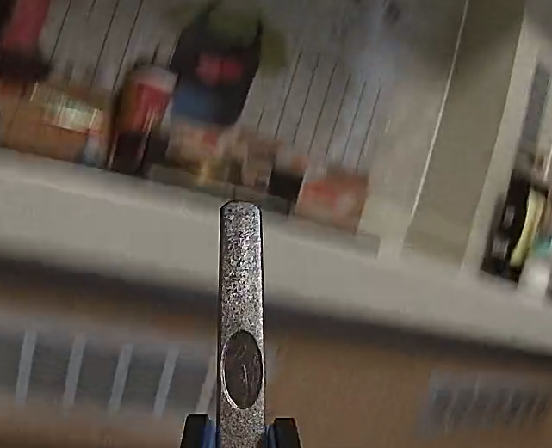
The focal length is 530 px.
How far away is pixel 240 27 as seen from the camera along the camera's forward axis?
37.24 inches

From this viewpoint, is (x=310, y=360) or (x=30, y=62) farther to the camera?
(x=30, y=62)

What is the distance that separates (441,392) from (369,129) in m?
0.681

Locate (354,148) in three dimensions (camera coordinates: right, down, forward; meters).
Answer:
(0.164, -0.160, 1.098)

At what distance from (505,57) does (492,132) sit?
17.6cm

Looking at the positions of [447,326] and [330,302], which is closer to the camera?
[330,302]

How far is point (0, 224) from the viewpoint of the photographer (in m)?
0.304

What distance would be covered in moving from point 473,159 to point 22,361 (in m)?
0.969

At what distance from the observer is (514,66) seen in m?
1.004

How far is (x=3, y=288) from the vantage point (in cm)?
33.4

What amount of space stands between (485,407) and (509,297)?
0.521 ft

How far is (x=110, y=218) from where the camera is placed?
33.6 cm

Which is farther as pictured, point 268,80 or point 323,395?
point 268,80

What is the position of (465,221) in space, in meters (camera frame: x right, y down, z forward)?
(0.392, -0.012, 1.050)

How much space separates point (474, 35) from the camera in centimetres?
111.7

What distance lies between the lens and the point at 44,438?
0.362m

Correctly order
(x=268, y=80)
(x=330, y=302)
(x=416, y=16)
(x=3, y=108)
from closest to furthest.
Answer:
(x=330, y=302) → (x=3, y=108) → (x=268, y=80) → (x=416, y=16)

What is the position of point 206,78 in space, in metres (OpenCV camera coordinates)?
(-0.123, -0.267, 0.938)

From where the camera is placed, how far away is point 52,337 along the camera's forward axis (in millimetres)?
354

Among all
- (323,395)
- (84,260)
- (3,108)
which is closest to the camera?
(84,260)

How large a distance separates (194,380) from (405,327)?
8.39 inches

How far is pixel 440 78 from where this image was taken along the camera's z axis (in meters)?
1.158

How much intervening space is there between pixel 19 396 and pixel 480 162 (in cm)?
96.9
